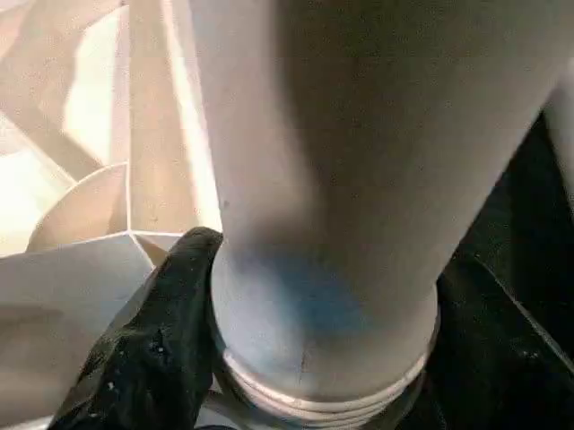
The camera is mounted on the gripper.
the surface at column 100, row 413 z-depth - 51 millimeters
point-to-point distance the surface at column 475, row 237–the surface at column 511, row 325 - 97 millimeters
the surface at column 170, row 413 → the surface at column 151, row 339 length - 15 millimeters
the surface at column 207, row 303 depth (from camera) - 78 millimeters
